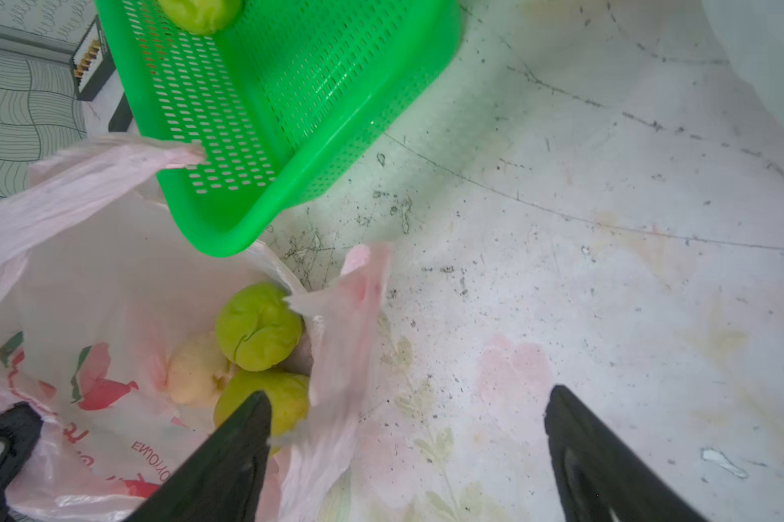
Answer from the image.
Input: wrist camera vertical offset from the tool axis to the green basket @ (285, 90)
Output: 4.2 centimetres up
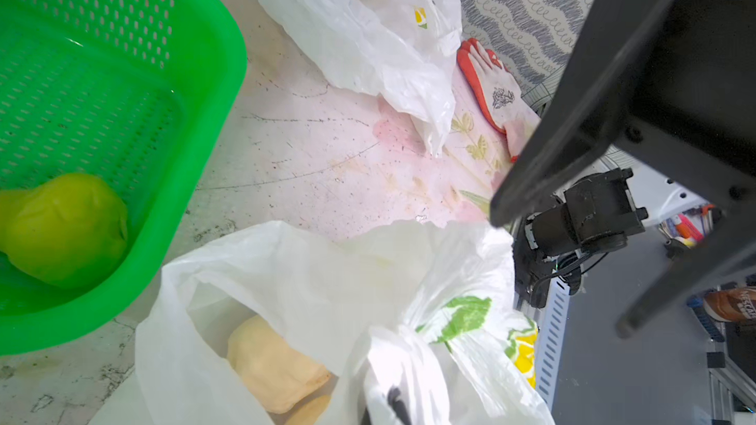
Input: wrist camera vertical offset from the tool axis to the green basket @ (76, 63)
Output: 6.9 centimetres up
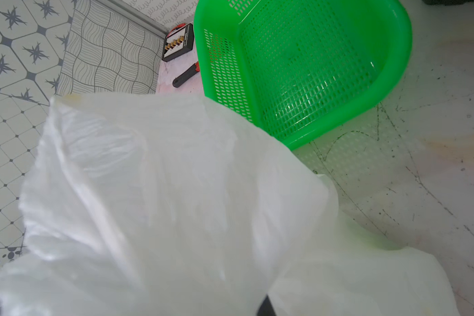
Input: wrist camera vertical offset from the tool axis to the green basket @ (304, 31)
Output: 9.0 centimetres up
